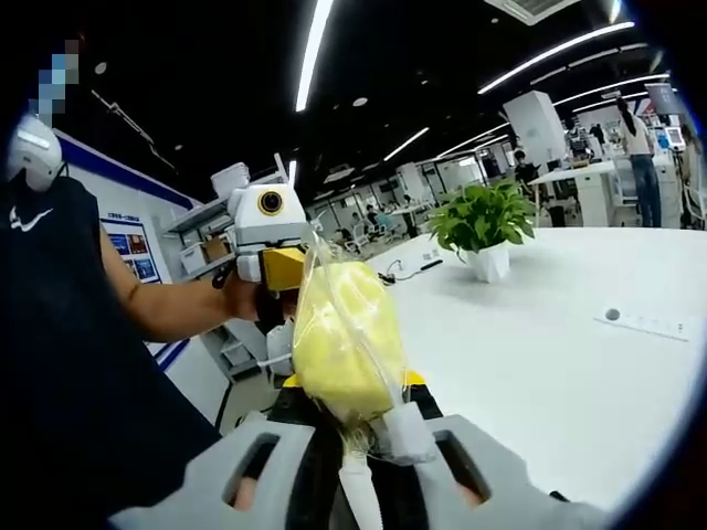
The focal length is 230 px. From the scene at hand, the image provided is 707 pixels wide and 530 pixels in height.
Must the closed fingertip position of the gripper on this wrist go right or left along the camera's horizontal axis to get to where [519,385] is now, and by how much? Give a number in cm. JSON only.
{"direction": "right", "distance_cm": 27.6}

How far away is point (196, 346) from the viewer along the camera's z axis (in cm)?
185.0

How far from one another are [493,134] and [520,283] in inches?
229.75

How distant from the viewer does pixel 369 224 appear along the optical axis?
5.856 meters

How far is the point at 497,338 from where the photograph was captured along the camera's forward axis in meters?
0.433

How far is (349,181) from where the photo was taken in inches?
226.06

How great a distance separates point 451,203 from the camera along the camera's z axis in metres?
0.657

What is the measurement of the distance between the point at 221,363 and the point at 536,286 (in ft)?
9.260

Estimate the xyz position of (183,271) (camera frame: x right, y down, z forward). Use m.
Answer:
(-1.972, 0.119, 2.154)

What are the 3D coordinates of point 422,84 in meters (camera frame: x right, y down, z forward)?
(1.042, -2.730, 2.727)

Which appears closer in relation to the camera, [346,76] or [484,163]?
[346,76]

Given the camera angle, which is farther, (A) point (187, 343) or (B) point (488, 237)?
(A) point (187, 343)

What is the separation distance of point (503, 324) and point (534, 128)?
5453 millimetres

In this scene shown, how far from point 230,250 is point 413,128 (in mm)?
4509

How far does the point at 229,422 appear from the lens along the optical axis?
4.910 feet

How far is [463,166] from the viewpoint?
4.943 m

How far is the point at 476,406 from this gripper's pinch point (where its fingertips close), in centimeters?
32.5

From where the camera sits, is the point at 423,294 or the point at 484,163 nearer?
the point at 423,294

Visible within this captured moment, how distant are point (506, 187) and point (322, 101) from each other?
2.959 m

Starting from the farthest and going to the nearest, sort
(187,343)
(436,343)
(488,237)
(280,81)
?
(280,81), (187,343), (488,237), (436,343)

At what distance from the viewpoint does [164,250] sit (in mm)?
1863

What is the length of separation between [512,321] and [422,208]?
5125 mm

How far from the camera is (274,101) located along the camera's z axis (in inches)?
87.22

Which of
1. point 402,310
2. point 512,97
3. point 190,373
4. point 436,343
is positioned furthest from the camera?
point 512,97

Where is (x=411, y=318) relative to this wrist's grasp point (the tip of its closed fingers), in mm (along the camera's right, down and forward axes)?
(167, 128, 581)

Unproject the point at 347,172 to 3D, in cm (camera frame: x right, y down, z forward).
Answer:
(-19.5, -222.8, 560.3)

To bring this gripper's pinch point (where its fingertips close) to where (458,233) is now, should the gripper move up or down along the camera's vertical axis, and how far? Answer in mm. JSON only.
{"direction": "up", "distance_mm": 140}
